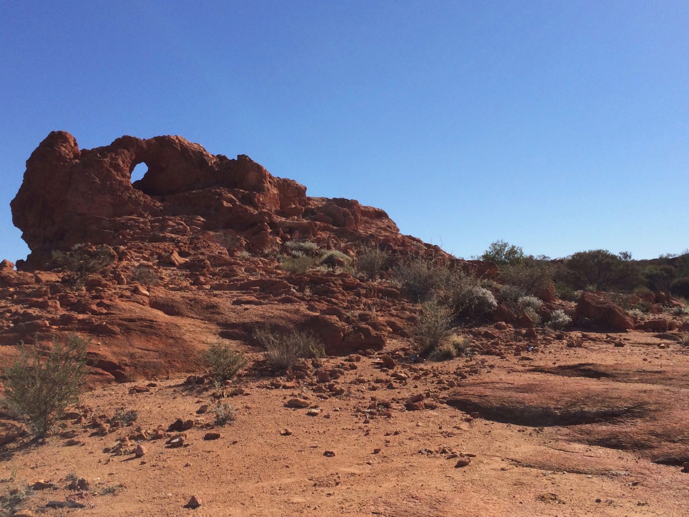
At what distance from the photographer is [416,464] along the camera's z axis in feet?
14.2

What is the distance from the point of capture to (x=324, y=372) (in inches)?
288

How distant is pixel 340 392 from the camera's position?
6.60m

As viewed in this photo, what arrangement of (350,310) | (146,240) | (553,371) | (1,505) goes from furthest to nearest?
(146,240) > (350,310) > (553,371) > (1,505)

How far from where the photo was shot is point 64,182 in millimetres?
15726

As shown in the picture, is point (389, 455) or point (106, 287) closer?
point (389, 455)

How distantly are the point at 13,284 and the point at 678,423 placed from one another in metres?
10.0

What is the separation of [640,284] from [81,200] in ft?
87.5

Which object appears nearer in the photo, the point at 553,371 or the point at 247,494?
the point at 247,494

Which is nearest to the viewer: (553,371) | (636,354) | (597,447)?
(597,447)

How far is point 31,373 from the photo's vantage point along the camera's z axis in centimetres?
530

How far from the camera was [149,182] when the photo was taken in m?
18.4

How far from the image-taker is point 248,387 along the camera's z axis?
6839 millimetres

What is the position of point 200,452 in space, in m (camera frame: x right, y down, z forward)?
(-1.31, 1.76, 4.76)

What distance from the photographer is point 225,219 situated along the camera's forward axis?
55.7ft

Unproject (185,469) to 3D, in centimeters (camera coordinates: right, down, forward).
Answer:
(-133, 176, 437)

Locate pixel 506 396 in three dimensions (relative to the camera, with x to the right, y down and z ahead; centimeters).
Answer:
(184, 156, 593)

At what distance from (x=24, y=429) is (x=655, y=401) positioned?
6.26 m

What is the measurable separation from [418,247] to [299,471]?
53.9 feet

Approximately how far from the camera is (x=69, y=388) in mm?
5426

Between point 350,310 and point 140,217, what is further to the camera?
point 140,217

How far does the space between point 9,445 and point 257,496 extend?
280 cm

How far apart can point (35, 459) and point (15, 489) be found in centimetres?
71
